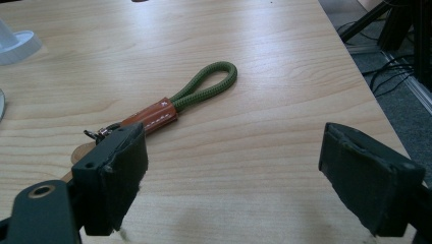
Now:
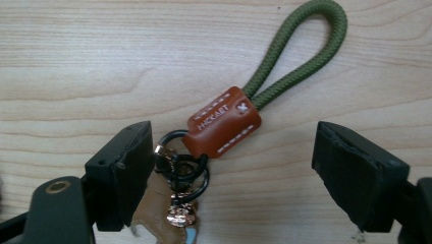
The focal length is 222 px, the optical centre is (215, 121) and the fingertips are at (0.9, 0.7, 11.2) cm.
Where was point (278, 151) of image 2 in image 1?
[190, 138]
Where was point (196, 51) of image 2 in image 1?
[148, 89]
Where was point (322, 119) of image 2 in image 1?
[225, 118]
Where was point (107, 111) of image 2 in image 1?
[82, 121]
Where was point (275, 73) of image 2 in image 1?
[193, 93]
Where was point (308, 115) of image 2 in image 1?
[215, 116]
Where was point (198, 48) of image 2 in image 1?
[150, 88]
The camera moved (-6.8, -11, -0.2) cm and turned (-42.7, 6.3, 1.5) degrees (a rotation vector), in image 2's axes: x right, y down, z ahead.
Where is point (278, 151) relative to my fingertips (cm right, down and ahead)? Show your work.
Match in image 1: (190, 138)
Lens distortion: small
With the camera's turn undone = (190, 138) rotated by (42.7, -6.3, -1.5) degrees = (151, -55)
Disparity in y = -55 - 151 = -206 px
Pixels from centre = -55 - 121 = -176 px
Depth = (focal length * move down - pixels from centre * move ahead) / disparity = (222 * (-11) - (-176) * (-0.2)) / (-206) = (-2442 - 35.2) / (-206) = -2477.2 / (-206) = 12.0 cm
Right of the camera = (x - centre x) * depth / focal length = (278 - 215) * 12.0 / 222 = 3.4 cm
Down from the camera = (y - centre y) * depth / focal length = (151 - 121) * 12.0 / 222 = 1.6 cm
Offset = (right, down, depth) - fingertips = (3.4, 1.6, 12.0) - (0.9, 0.7, 11.2) = (2.5, 0.9, 0.8) cm
If I closed now, would that point be between the fingertips? maybe
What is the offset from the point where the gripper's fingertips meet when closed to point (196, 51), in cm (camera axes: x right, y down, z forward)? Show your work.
Match in image 1: (148, 89)
Lens distortion: small
With the camera's turn undone = (148, 89) rotated by (42.7, -6.3, -1.5) degrees = (66, -159)
Disparity in y = -159 - 51 = -210 px
Pixels from centre = -159 - 121 = -280 px
Depth = (focal length * move down - pixels from centre * move ahead) / disparity = (222 * (-11) - (-280) * (-0.2)) / (-210) = (-2442 - 56) / (-210) = -2498 / (-210) = 11.9 cm
Right of the camera = (x - centre x) * depth / focal length = (196 - 215) * 11.9 / 222 = -1.0 cm
Down from the camera = (y - centre y) * depth / focal length = (51 - 121) * 11.9 / 222 = -3.8 cm
Offset = (right, down, depth) - fingertips = (-1.0, -3.8, 11.9) - (0.9, 0.7, 11.2) = (-1.9, -4.5, 0.7) cm
If I closed now, would that point be between the fingertips? no
